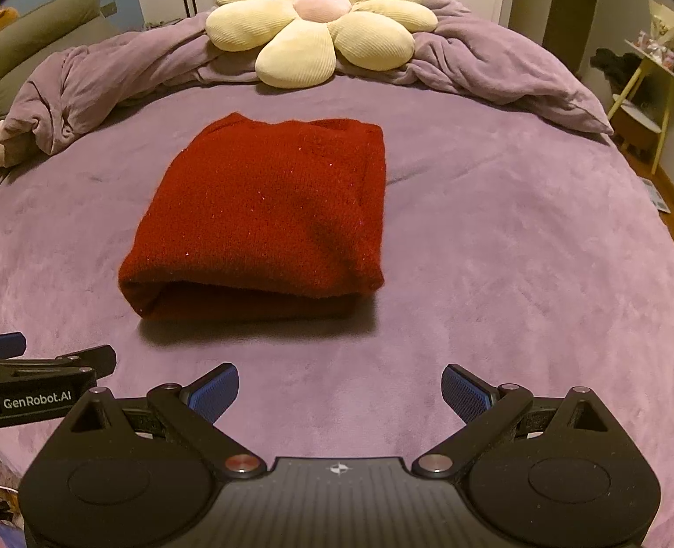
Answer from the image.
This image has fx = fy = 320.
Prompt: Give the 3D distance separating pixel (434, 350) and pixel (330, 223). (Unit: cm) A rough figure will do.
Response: About 11 cm apart.

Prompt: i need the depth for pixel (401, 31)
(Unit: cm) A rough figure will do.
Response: 54 cm from the camera.

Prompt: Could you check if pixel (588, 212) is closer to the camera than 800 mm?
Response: Yes

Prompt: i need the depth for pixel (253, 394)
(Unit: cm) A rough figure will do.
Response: I'd estimate 20 cm.

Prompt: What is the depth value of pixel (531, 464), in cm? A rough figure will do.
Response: About 5 cm.

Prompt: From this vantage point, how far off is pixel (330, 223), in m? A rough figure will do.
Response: Estimated at 0.20 m.

